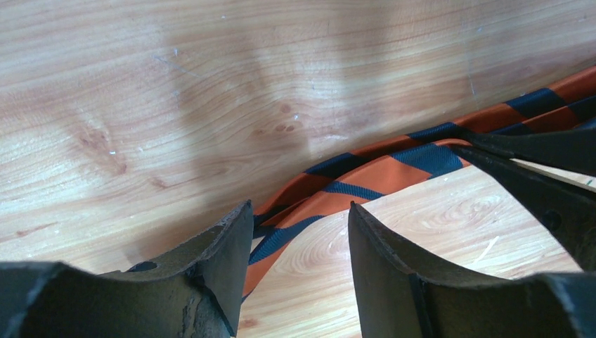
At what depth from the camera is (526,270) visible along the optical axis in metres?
0.29

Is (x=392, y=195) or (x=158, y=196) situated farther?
(x=392, y=195)

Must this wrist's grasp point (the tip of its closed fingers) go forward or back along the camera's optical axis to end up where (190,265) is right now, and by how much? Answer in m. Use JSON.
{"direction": "back", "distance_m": 0.078}

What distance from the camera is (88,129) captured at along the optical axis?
0.457 ft

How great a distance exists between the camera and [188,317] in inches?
2.47

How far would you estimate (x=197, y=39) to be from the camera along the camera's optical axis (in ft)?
0.43

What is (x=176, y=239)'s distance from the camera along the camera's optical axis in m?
0.18

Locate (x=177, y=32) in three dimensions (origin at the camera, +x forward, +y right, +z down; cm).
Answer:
(12.7, -5.3, -5.9)

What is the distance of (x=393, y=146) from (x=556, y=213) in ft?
0.27

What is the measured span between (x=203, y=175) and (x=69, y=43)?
0.08m

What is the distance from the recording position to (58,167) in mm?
145

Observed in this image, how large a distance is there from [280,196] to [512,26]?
0.15 m

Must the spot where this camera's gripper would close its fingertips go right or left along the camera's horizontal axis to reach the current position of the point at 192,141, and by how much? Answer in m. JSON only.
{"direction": "left", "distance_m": 0.055}

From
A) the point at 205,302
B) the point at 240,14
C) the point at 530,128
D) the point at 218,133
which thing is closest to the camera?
the point at 205,302

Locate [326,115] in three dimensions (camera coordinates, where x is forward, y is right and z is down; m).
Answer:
(0.162, 0.012, -0.030)

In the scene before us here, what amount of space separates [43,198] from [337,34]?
16.7 centimetres

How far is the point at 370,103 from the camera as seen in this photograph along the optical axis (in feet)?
0.54

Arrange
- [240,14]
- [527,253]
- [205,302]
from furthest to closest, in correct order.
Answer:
1. [527,253]
2. [240,14]
3. [205,302]

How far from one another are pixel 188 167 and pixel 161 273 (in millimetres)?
103

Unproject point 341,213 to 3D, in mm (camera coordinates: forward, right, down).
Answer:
(200, 25, 27)

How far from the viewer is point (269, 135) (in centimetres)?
16.1

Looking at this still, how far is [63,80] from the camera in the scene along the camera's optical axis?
0.13m

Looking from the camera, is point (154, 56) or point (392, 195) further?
point (392, 195)

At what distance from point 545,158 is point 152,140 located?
0.18 metres

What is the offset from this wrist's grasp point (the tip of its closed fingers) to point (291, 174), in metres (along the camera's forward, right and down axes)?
(0.027, -0.006, -0.016)

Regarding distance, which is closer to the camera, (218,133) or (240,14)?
(240,14)

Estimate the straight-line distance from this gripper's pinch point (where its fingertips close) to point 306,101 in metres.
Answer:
0.05
